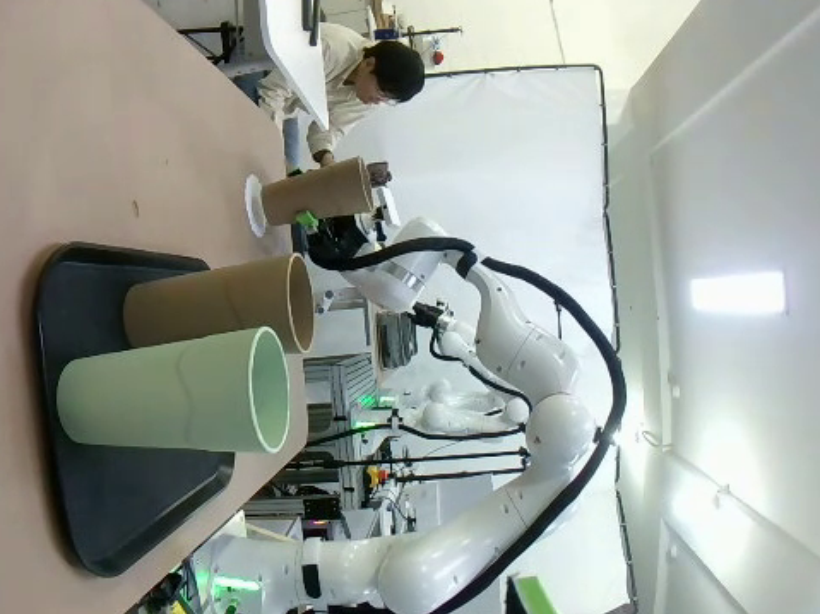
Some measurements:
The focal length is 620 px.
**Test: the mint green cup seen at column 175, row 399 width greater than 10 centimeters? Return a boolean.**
False

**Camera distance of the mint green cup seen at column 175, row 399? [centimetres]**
Around 39.2 centimeters

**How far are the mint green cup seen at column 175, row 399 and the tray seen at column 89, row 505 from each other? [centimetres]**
Around 14.1 centimeters

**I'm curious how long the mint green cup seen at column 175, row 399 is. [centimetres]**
Around 17.7 centimeters

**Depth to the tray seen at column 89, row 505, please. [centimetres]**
Around 45.4 centimeters

